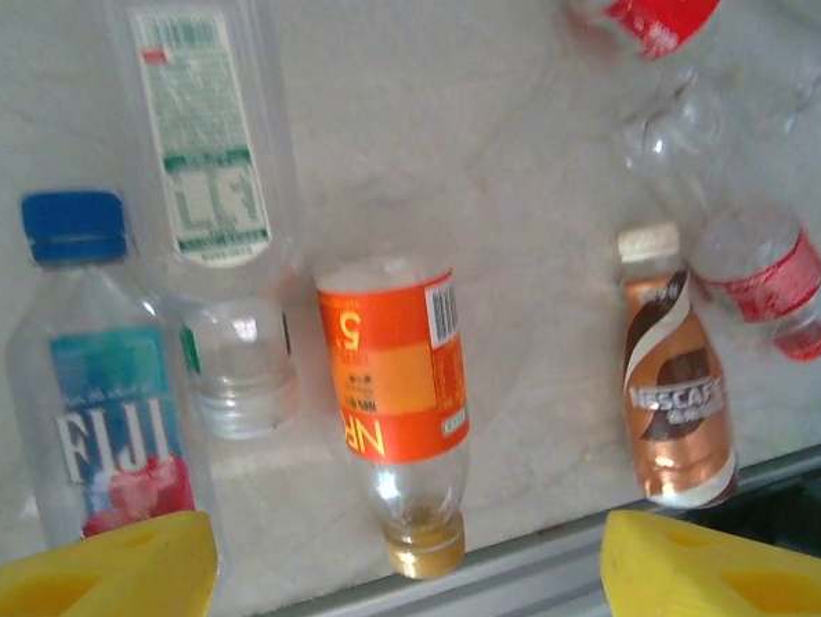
Toward which side of the photo does the brown bottle @ <675, 379> have to be moved to sit in line with the gripper?
a) right
b) left
b
In the camera image, which side of the gripper is the blue-capped bottle @ <94, 358> on: left or right?
a) left
b) right
a
hey, quick one: if someone slid the brown bottle @ <675, 379> over to the blue-capped bottle @ <94, 358>, would it be getting closer to the camera or farther from it?
a) closer
b) farther
a
